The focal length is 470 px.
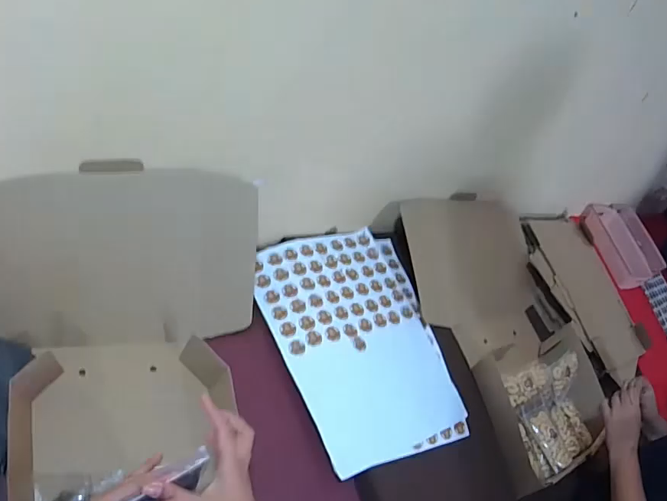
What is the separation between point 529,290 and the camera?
1.218 m

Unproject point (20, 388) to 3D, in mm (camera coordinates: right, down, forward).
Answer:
(-437, 204, 541)

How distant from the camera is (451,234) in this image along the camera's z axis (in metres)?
1.104

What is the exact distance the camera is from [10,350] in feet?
2.033

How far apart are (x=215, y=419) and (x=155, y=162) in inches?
17.73

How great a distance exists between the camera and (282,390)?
79.2 cm

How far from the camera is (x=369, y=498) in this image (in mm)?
699

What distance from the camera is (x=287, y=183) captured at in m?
0.935

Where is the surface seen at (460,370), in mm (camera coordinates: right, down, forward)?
(279, 243, 949)

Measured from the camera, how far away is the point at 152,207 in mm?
725

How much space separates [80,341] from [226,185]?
365 millimetres

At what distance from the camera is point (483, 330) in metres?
1.054

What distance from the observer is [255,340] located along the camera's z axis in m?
0.838

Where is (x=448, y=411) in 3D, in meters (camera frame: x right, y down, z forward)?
(0.243, 0.306, 0.874)
